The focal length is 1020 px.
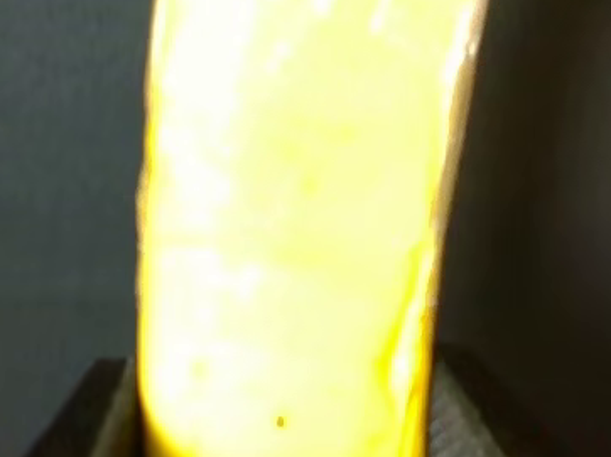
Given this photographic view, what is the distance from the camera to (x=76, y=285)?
0.848 ft

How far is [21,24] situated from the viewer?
0.811 ft

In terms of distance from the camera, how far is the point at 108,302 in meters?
0.26

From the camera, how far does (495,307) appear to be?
25.7cm

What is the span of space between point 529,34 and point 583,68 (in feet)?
0.05

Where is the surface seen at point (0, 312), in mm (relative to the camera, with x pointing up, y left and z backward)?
(-22, 78, -260)

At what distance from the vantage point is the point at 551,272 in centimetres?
25.5

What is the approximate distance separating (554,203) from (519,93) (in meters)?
0.03

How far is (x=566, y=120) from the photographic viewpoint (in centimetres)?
24.9

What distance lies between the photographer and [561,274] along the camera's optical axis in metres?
0.26

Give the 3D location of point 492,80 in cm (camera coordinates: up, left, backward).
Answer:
(3.5, -4.4, -24.7)

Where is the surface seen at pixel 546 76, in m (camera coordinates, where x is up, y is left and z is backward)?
(0.036, -0.057, -0.247)

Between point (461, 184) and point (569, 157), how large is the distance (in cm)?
2.6

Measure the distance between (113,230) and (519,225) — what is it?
0.10 metres

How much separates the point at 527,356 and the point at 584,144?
0.175 ft

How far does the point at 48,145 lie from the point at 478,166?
10.6cm

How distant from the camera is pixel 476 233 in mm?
254

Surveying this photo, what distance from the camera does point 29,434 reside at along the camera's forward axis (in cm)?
26.6
